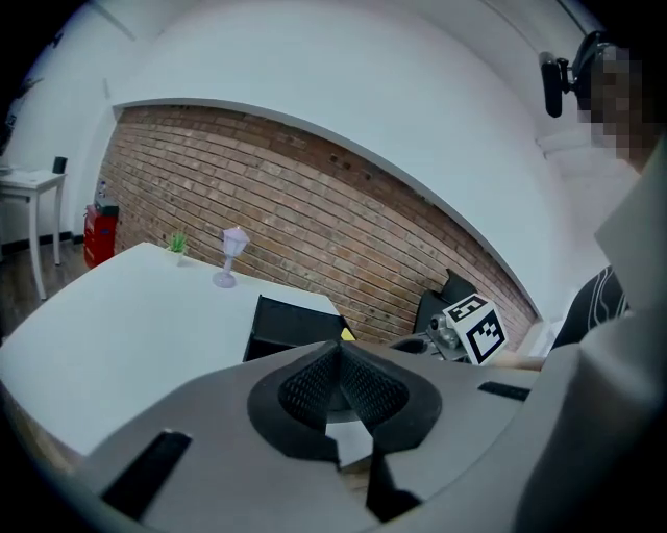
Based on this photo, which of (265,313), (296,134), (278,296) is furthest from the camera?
(296,134)

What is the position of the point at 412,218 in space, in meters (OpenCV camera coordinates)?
(0.415, -0.255, 0.769)

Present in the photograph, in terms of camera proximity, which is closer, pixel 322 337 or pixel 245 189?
pixel 322 337

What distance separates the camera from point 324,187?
707 mm

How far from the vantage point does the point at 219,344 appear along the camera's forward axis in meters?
0.26

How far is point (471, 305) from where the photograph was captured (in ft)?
0.59

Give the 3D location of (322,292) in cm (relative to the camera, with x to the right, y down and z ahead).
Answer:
(-6.2, 13.9, 82.2)

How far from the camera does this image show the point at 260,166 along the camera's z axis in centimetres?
65.5

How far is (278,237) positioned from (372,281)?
1.760ft

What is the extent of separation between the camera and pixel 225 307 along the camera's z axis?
1.166 ft

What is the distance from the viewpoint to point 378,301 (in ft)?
2.83

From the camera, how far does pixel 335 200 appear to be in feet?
2.38

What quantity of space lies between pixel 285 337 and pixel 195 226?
33.84 inches

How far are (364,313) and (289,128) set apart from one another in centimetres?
107.1

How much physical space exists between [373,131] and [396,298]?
849mm

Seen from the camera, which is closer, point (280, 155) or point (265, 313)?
point (265, 313)

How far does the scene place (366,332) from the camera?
0.91m

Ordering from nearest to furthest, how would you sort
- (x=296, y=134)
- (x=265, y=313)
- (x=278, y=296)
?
(x=265, y=313), (x=278, y=296), (x=296, y=134)

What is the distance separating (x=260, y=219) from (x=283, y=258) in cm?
23.1

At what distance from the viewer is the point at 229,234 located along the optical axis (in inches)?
15.30

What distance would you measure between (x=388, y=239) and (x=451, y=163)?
1.674ft

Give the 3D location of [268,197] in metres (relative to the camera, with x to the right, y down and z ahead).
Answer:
(-0.319, -0.334, 0.695)

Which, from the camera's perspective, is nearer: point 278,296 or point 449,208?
point 278,296
